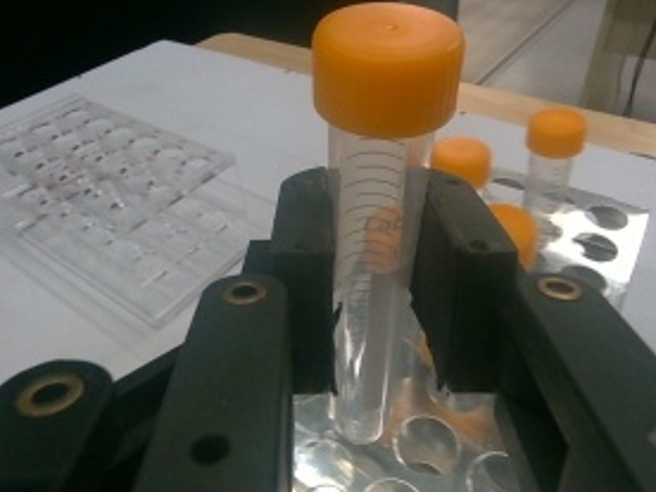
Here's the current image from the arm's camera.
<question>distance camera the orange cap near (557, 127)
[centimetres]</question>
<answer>Roughly 19.1 centimetres from the viewpoint.</answer>
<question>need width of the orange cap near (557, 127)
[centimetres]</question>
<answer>Looks like 2.0 centimetres.</answer>
